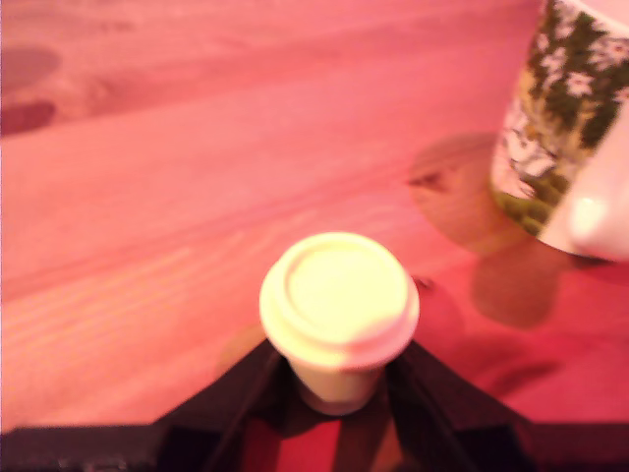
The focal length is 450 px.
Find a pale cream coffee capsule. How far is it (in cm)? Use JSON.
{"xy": [339, 306], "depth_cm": 9.5}
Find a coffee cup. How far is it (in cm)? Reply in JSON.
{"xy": [555, 129], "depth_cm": 14.4}
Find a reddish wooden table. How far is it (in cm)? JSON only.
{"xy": [147, 197], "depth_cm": 17.8}
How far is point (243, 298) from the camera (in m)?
0.150
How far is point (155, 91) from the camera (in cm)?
22.8
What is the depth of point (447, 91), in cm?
24.3
